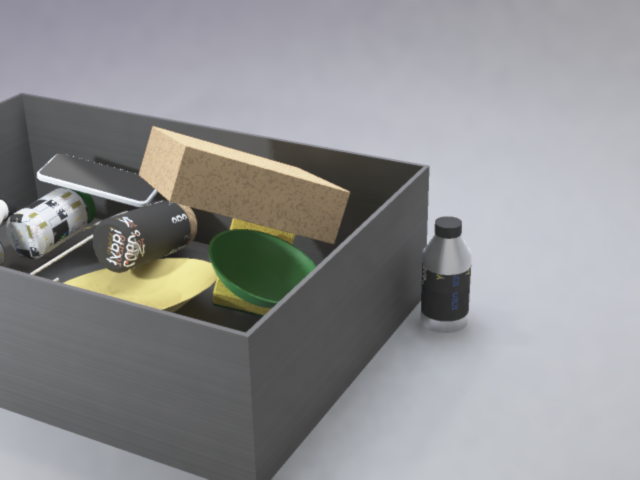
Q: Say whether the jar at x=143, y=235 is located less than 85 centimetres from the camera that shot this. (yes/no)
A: No
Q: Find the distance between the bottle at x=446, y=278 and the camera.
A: 115 centimetres
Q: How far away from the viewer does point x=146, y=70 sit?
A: 206 centimetres
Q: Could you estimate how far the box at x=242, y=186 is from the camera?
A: 103 centimetres
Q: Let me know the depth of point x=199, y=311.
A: 123 centimetres
